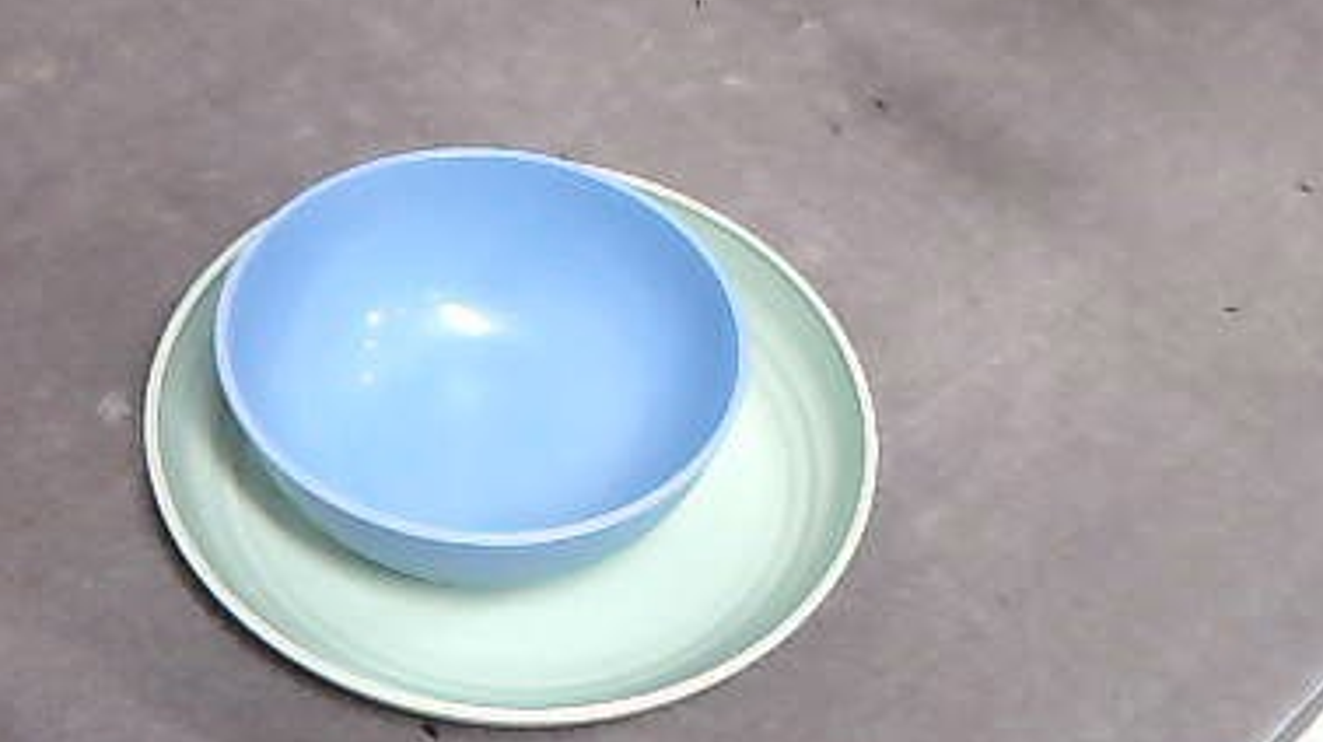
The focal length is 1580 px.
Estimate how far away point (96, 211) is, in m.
0.491
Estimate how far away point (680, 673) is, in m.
0.428
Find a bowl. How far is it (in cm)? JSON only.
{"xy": [477, 358], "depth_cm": 47.3}
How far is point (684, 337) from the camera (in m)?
0.463
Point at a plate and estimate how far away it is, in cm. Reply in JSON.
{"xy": [771, 505], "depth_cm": 46.0}
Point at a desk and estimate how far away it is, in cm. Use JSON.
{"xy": [1226, 187], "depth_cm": 59.8}
